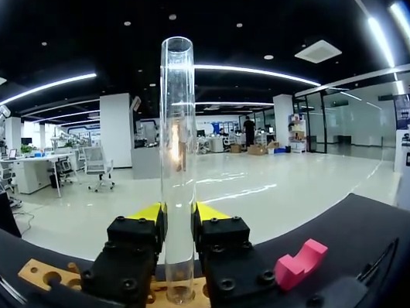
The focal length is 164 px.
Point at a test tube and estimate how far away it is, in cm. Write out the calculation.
Location: (177, 143)
Endpoints: (161, 169), (195, 169)
Size in the image = 195 - 161 = 34 px
Actual size ≈ 2.0 cm
Depth = focal length * actual size / size in the image = 164 * 2.0 / 34 = 9.6 cm
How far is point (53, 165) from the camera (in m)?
2.85
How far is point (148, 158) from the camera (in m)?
3.69
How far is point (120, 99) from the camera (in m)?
4.72
